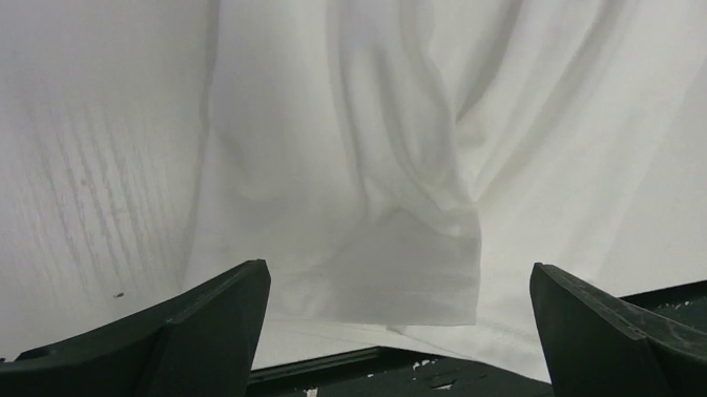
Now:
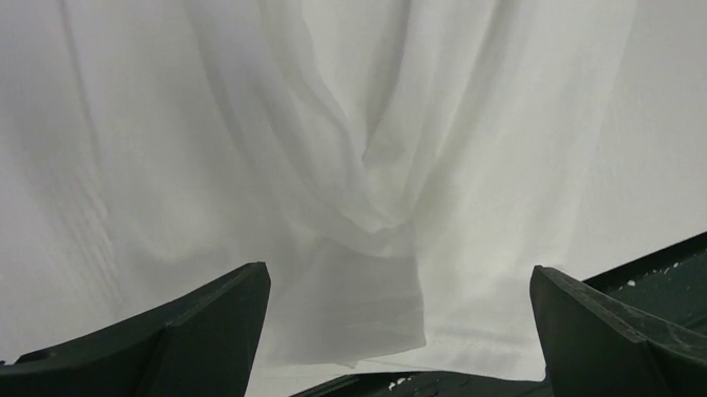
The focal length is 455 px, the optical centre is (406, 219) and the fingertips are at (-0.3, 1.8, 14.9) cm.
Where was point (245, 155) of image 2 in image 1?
[348, 114]
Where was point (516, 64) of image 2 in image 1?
[595, 85]
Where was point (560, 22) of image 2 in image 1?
[640, 56]
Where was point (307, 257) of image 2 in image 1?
[376, 223]
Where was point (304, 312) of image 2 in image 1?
[359, 275]
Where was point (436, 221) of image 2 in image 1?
[497, 214]
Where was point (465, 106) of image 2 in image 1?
[546, 112]
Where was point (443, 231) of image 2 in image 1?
[501, 225]
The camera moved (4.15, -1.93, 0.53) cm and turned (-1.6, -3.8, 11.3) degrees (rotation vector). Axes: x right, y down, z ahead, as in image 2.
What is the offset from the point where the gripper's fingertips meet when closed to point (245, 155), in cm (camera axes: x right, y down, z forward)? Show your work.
Match in image 1: (348, 114)
Lens distortion: small
Without the rotation = (348, 114) rotated by (1.6, 3.8, -11.3) degrees = (357, 112)
Parallax in x = 357 − 245 = 112 px
Pixels from centre = 357 − 406 = -49 px
Depth = (focal length × move right − pixels from centre × move ahead) / parallax = (455 × 4.15 − (-49) × 0.53) / 112 = (1888.25 − (-25.97)) / 112 = 1914.22 / 112 = 17.1 cm
Right of the camera = (x − centre x) × depth / focal length = (245 − 406) × 17.1 / 455 = -6.1 cm
Down from the camera = (y − centre y) × depth / focal length = (155 − 219) × 17.1 / 455 = -2.4 cm
Offset = (right, down, depth) − fingertips = (-6.1, -2.4, 17.1) − (-0.3, 1.8, 14.9) = (-5.8, -4.2, 2.2) cm
Between the fingers? no
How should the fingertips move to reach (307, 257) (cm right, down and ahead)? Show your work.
Match in image 1: (376, 223)
Lens distortion: small
Without the rotation = (376, 223) rotated by (1.6, 3.8, -11.3) degrees = (406, 213)
Parallax in x = 406 − 307 = 99 px
Pixels from centre = 406 − 406 = 0 px
Depth = (focal length × move right − pixels from centre × move ahead) / parallax = (455 × 4.15 − 0 × 0.53) / 99 = (1888.25 − 0) / 99 = 1888.25 / 99 = 19.1 cm
Right of the camera = (x − centre x) × depth / focal length = (307 − 406) × 19.1 / 455 = -4.2 cm
Down from the camera = (y − centre y) × depth / focal length = (257 − 219) × 19.1 / 455 = 1.6 cm
Offset = (right, down, depth) − fingertips = (-4.2, 1.6, 19.1) − (-0.3, 1.8, 14.9) = (-3.9, -0.2, 4.2) cm
Between the fingers? no
